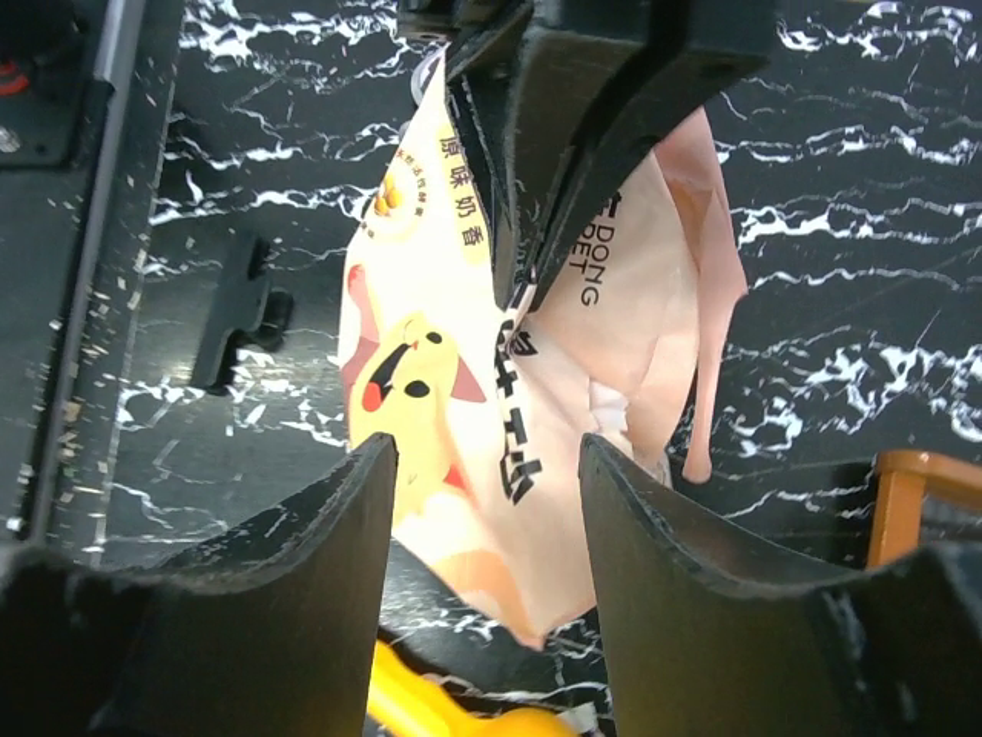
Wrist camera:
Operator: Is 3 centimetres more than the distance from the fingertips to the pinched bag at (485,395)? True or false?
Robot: False
